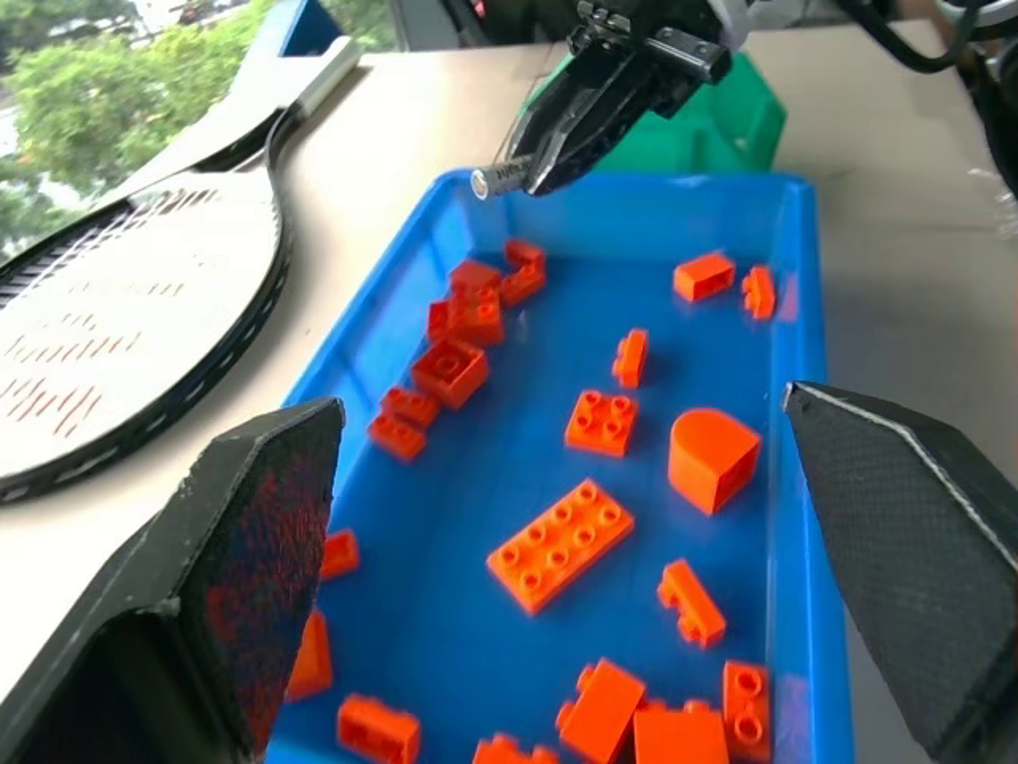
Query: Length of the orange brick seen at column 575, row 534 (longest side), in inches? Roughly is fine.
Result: The object referred to as the orange brick seen at column 575, row 534 is roughly 2 inches long.
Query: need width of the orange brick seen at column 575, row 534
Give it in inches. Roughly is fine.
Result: The width of the orange brick seen at column 575, row 534 is 1 inch.
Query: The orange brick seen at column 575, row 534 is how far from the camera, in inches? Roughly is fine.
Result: Looking through the camera, the orange brick seen at column 575, row 534 is about 10 inches away.
